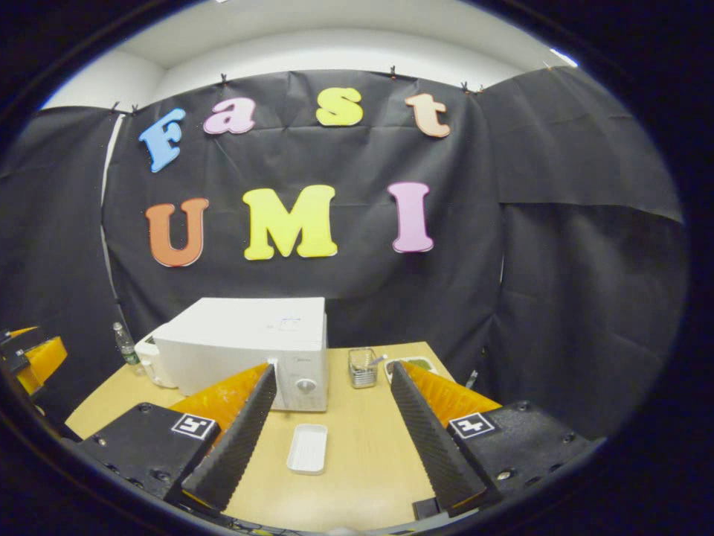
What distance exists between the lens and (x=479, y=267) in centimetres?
92.2

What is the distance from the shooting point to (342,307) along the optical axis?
3.020 ft

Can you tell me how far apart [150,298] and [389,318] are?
1.07 m

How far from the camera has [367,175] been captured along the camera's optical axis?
0.85m

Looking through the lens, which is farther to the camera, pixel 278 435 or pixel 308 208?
pixel 308 208

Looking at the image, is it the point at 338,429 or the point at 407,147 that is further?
the point at 407,147

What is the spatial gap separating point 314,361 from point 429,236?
68.6 centimetres

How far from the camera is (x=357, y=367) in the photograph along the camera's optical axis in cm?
63.1

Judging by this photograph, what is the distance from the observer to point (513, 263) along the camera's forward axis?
0.84 m

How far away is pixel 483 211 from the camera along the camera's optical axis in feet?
2.88

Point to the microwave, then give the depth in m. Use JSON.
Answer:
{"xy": [248, 346], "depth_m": 0.420}

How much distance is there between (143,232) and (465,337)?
61.51 inches

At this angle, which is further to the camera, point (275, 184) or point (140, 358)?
point (275, 184)

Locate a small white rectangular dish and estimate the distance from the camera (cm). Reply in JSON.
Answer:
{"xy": [309, 448], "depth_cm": 36.2}

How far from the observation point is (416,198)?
86.0 centimetres

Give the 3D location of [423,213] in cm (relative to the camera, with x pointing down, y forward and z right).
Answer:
(-23.9, 87.3, 26.2)

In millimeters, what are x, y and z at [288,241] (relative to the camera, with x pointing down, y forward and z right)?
(-116, 870, -257)

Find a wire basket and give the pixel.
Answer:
(361, 366)

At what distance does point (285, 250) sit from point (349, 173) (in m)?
0.42

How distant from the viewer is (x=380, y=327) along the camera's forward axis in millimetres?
949
